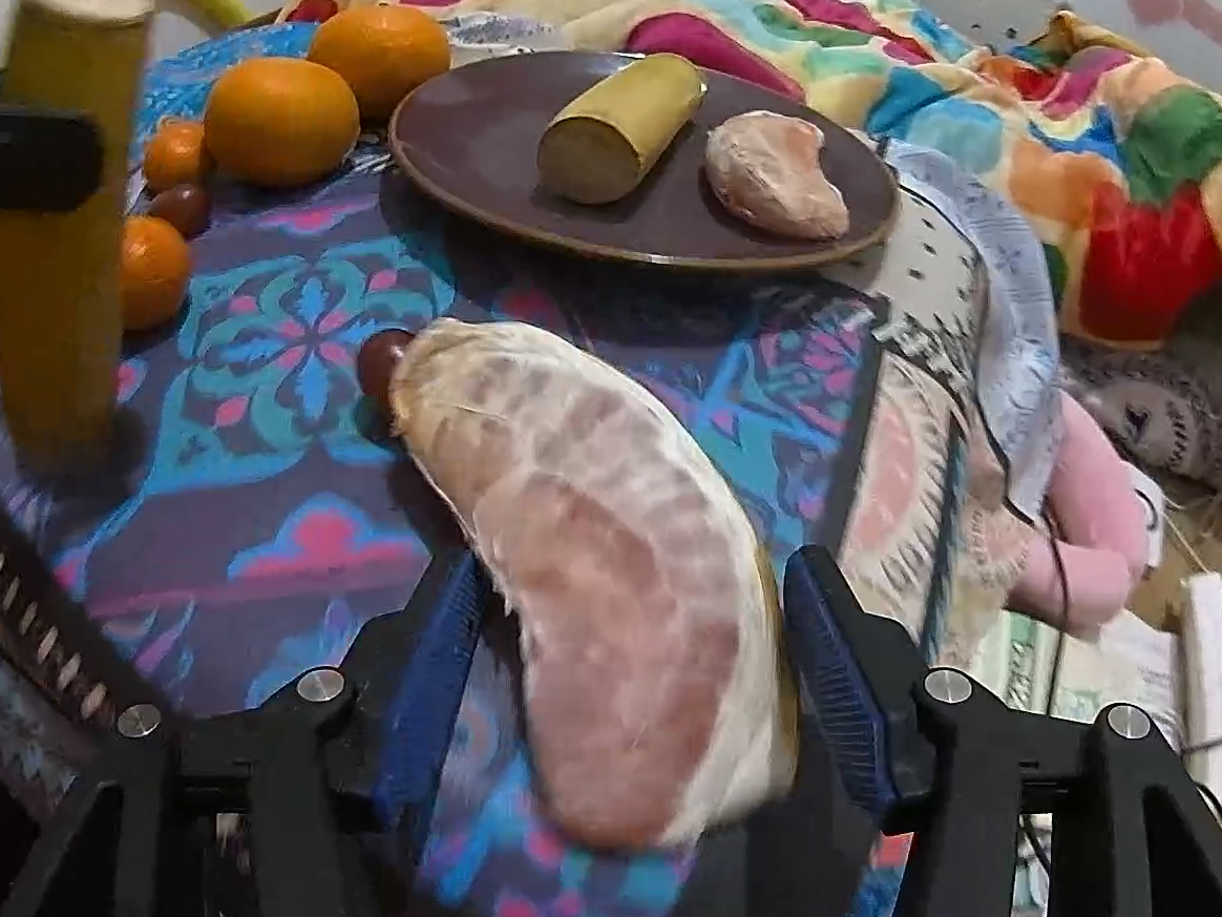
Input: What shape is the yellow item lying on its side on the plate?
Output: It is a cylinder with a flat end.
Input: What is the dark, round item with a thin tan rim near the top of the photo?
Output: It is a plate.
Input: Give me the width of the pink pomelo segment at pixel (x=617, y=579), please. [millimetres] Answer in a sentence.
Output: Width-wise, the pink pomelo segment at pixel (x=617, y=579) comes in at 45 millimeters.
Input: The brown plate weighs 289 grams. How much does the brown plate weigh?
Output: 289 grams
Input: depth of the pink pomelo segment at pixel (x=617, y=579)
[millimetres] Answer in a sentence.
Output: Measured from the camera, the pink pomelo segment at pixel (x=617, y=579) is 105 millimeters away.
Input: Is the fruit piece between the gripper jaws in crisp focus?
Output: No, it looks somewhat soft and blurred, especially toward its lower end.
